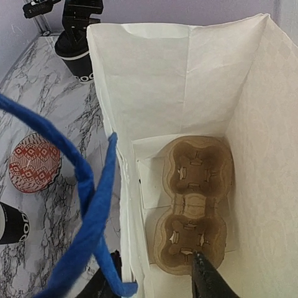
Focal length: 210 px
What depth does the camera see the patterned bowl at pixel (35, 163) at in centimeters?
Answer: approx. 38.2 cm
How much more forward travel do the fingers need to be level with the cardboard carrier at pixel (194, 205) in centimeters?
Answer: approx. 15.6 cm
In which direction and by how much should the end effector translate sideways to align with the patterned bowl at pixel (35, 163) in centimeters?
Answer: left by 24.7 cm
The gripper needs to line up with the cardboard carrier at pixel (194, 205); what side-to-side move does that take in centimeters?
Answer: right by 5.2 cm
